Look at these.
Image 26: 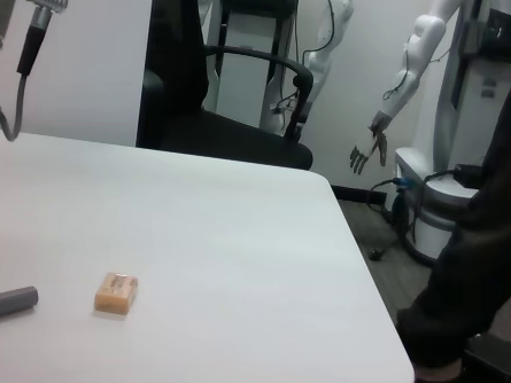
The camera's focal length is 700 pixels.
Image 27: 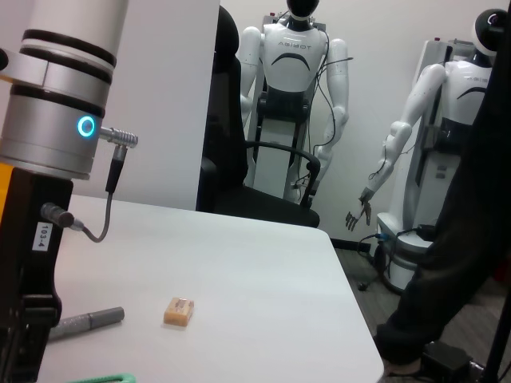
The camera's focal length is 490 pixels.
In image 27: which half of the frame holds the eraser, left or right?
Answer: Left.
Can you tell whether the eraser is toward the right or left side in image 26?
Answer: Left.
